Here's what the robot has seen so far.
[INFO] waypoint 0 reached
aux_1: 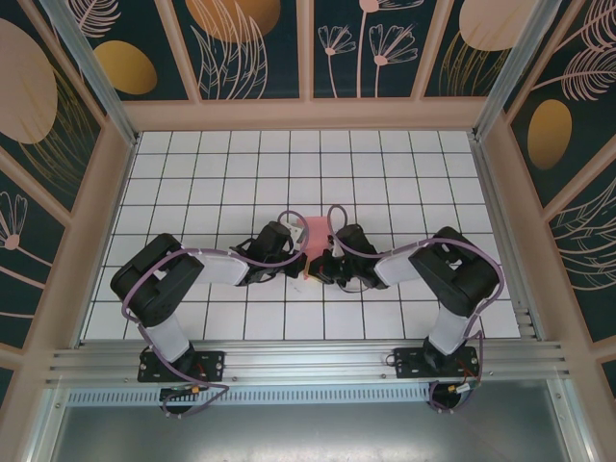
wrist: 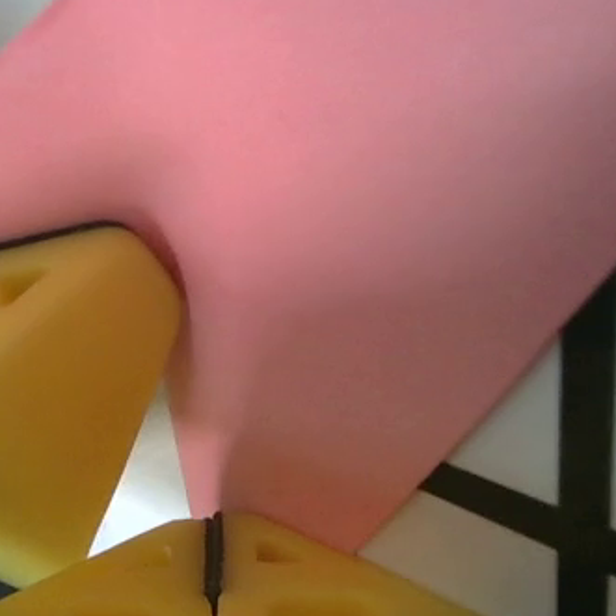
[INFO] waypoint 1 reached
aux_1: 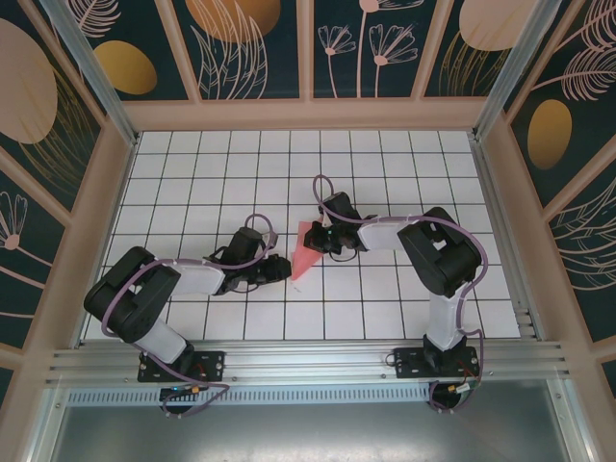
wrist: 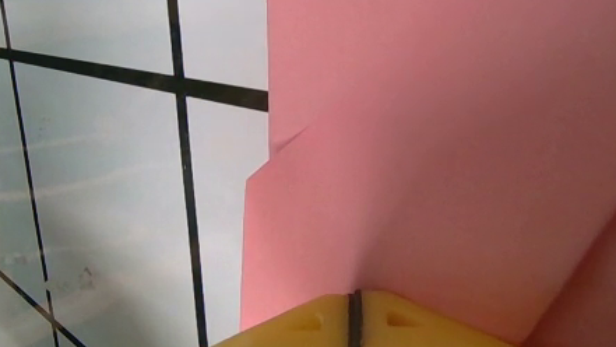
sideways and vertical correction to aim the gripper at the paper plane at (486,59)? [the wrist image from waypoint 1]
Right: 0.6 inches; up: 1.9 inches.
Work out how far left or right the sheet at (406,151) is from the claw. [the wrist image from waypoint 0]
Right: 0.5 inches.
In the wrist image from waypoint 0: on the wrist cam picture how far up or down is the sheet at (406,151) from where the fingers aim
Up: 2.2 inches.
